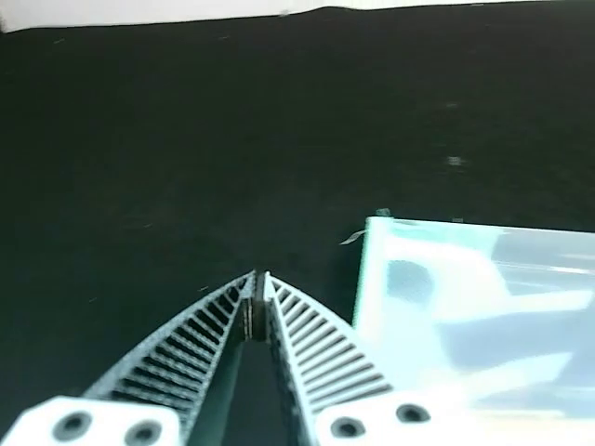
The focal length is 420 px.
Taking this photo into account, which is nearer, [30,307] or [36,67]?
[30,307]

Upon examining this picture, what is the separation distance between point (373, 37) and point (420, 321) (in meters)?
0.217

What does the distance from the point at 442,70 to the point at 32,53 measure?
12.25 inches

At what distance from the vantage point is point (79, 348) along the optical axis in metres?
0.193

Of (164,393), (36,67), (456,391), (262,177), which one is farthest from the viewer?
(36,67)

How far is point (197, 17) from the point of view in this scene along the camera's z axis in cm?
35.4

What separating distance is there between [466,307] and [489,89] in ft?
0.505

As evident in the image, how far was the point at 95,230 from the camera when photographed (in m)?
0.231

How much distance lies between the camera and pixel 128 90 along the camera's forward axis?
0.299 metres

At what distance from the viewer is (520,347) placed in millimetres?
182

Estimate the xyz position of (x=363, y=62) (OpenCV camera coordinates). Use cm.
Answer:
(5.2, -10.9, 29.8)

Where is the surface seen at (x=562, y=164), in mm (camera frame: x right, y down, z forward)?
(152, -29, 235)

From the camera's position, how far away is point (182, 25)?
340 mm

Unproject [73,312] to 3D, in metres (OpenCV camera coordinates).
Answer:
(-0.103, 0.046, 0.204)

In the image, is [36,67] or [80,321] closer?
[80,321]

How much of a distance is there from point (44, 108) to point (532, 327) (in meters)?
0.322

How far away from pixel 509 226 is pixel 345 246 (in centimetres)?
8.4

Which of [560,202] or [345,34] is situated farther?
[345,34]

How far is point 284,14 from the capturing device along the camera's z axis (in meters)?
0.346

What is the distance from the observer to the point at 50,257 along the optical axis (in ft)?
0.732

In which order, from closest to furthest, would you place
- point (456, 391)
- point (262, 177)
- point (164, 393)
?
1. point (164, 393)
2. point (456, 391)
3. point (262, 177)

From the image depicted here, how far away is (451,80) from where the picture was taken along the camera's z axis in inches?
11.02

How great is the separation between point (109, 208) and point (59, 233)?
2.9cm
